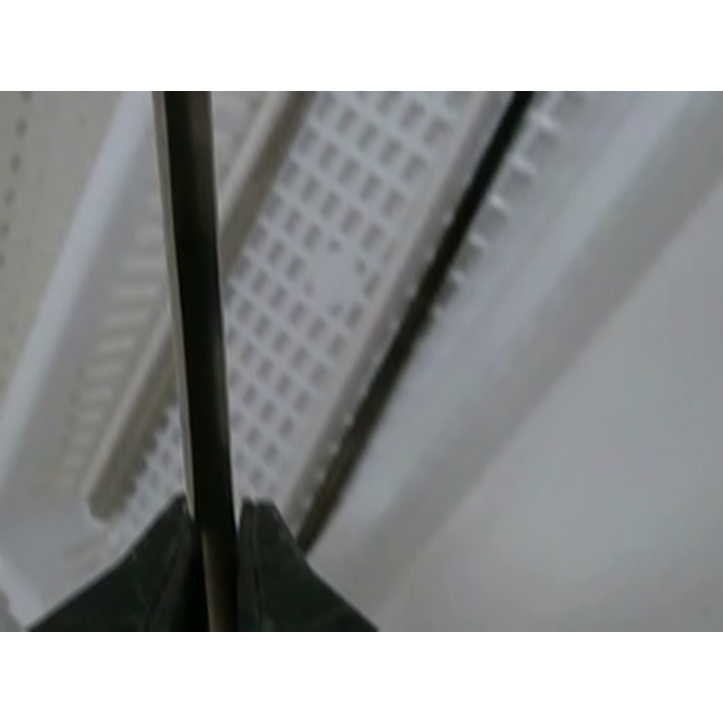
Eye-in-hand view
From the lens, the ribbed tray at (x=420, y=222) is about 20.6 cm away.
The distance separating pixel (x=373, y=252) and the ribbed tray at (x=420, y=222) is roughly 1.4 cm.
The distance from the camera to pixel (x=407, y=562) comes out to 22.4 cm.
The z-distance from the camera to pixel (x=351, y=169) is 21.2 cm.
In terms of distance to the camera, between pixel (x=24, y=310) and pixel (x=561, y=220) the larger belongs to pixel (x=24, y=310).
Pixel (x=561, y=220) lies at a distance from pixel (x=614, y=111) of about 2.4 cm.
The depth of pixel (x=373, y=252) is 21.2 cm.
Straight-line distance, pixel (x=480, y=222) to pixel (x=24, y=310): 13.0 cm.
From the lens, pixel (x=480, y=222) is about 20.0 cm away.
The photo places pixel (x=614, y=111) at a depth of 18.3 cm.
